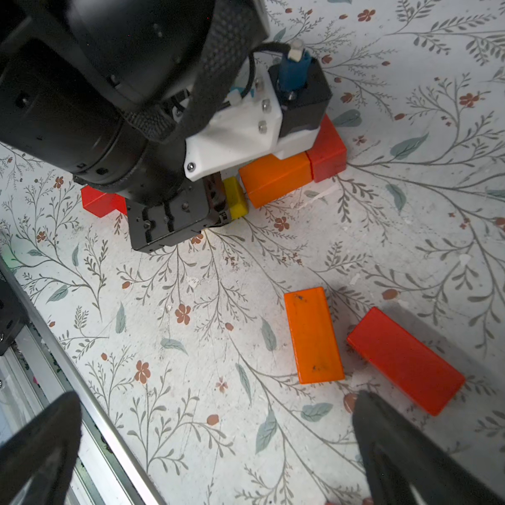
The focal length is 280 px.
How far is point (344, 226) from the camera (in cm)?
24.4
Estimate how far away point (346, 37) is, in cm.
30.6
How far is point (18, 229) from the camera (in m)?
0.40
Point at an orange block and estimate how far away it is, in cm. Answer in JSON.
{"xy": [320, 367], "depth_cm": 19.2}
